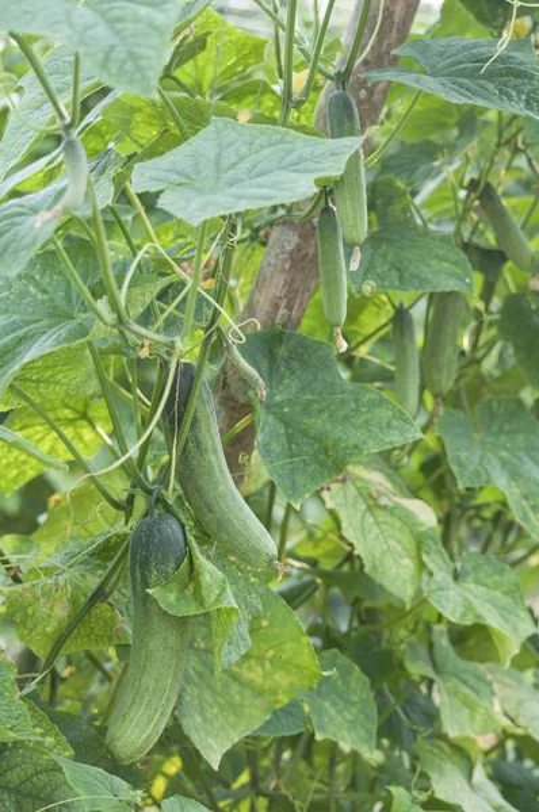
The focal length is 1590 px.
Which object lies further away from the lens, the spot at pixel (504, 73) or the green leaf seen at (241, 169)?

the spot at pixel (504, 73)

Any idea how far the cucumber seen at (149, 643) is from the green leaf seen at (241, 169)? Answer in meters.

0.34 m

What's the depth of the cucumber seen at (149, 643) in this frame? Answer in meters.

1.12 m

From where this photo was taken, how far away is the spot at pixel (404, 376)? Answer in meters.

1.57 m

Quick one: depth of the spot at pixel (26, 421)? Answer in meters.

1.48 m

